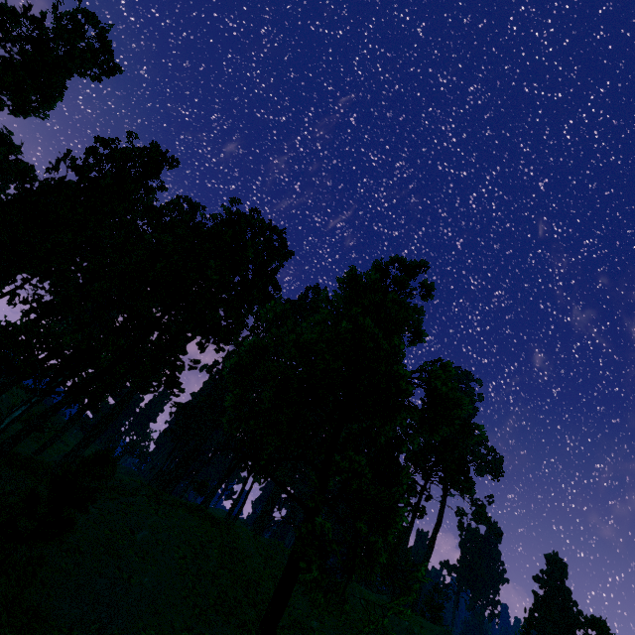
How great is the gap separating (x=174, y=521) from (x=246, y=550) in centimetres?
798

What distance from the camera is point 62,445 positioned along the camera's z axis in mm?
60062

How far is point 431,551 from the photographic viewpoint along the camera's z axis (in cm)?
6266

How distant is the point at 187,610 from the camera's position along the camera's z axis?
18875 mm

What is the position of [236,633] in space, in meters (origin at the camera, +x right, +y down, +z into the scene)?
(-4.82, 18.82, 18.91)

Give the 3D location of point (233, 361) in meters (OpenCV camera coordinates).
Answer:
(-3.05, 1.61, 11.56)

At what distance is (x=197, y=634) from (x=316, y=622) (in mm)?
11292

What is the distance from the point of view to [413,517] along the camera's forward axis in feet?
140

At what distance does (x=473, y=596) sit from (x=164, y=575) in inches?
3731

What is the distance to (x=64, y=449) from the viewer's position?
57.8m

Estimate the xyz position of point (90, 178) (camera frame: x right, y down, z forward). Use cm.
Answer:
(-1961, -1206, 2747)

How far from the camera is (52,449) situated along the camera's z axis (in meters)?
52.7

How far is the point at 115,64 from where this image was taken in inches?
1339

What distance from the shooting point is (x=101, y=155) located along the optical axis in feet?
99.6

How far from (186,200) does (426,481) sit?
53734 mm

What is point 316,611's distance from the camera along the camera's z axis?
752 centimetres
